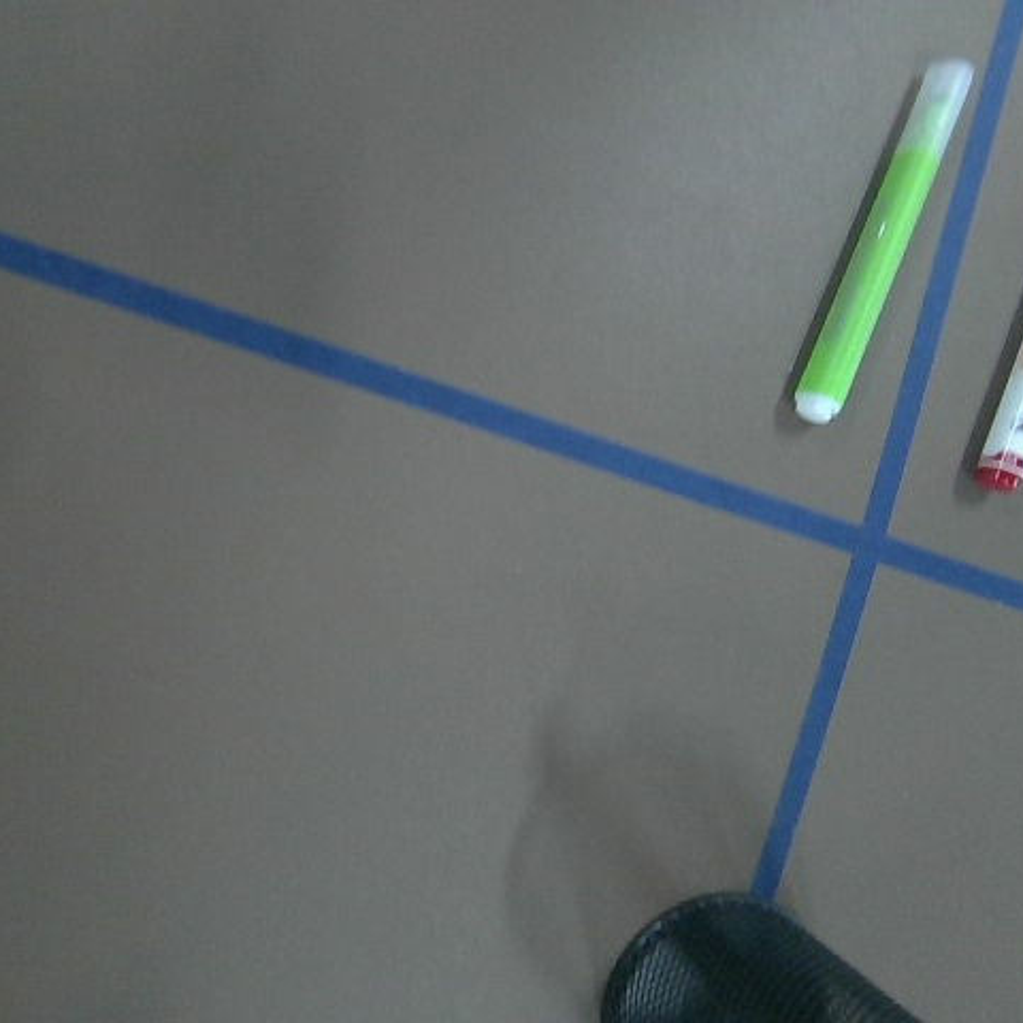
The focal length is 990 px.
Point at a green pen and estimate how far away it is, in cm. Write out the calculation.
Position in the image: (823, 388)
Edge pixels: (810, 420), (956, 61)
Size in pixels = sqrt((956 - 810)**2 + (420 - 61)**2) = 388 px
Actual size ~ 13.8 cm
Depth = focal length * actual size / size in pixels = 990 * 13.8 / 388 = 35.2 cm
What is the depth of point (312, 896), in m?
0.30
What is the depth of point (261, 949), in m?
0.30
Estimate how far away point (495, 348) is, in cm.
31.2
